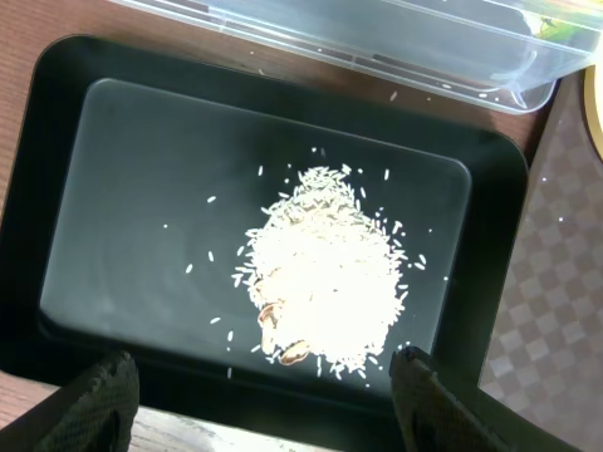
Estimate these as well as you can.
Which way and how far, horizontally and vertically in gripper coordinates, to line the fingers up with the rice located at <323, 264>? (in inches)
right 1.6 inches and down 2.4 inches
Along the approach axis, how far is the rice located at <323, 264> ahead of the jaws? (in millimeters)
146 millimeters
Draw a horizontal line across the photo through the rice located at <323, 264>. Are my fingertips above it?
no
